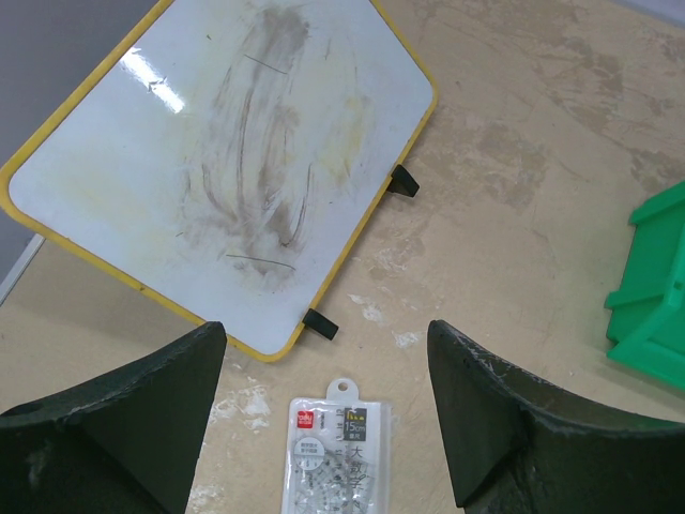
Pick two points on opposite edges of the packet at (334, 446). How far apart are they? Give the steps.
Real size ≈ 8.2 cm
Edges: (287, 446), (390, 446)
Apparent size = 390 − 287 = 103 px
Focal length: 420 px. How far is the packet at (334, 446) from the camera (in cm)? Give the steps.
Distance from the camera = focal length × real size / apparent size = 420 × 8.2 / 103 = 33.4 cm
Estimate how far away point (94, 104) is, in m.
0.242
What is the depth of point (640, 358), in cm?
33.1
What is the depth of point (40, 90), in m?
0.341
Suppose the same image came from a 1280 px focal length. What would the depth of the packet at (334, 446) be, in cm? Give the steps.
Distance from the camera = focal length × real size / apparent size = 1280 × 8.2 / 103 = 101.9 cm
